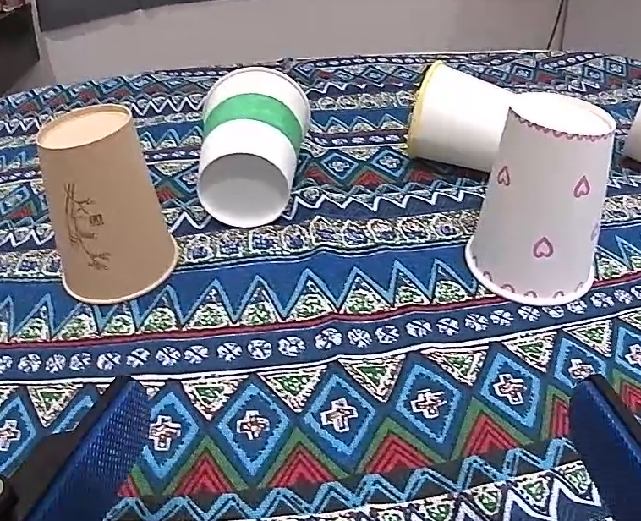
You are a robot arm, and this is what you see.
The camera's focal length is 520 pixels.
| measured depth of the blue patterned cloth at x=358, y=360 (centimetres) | 22 |
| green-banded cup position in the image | x=253, y=157 |
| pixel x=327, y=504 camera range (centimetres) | 17 |
